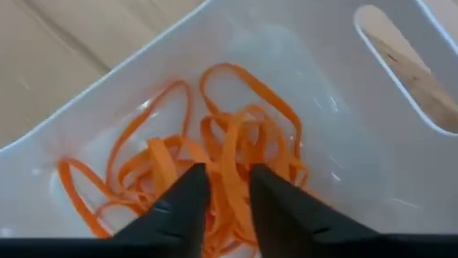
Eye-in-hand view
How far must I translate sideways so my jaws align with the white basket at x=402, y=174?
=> My estimate is 10.1 centimetres right.
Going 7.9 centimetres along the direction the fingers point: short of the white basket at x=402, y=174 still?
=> No
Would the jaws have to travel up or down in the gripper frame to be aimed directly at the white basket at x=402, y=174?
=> It's down in the gripper's frame.
